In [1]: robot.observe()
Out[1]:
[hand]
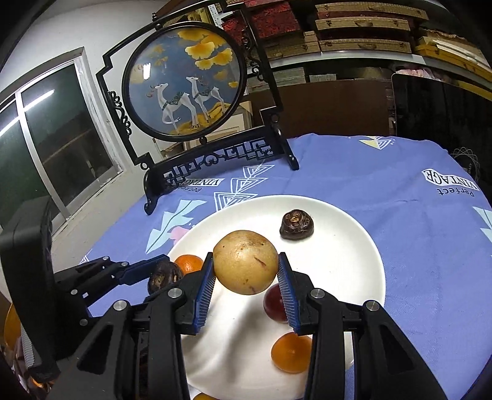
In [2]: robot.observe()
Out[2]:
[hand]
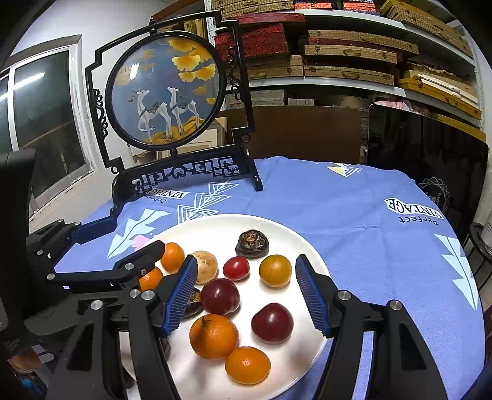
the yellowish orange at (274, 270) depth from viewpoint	18.9 centimetres.
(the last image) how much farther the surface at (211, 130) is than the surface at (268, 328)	100.4 centimetres.
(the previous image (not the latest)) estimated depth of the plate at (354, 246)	18.3 centimetres.
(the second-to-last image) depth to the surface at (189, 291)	8.1 centimetres.
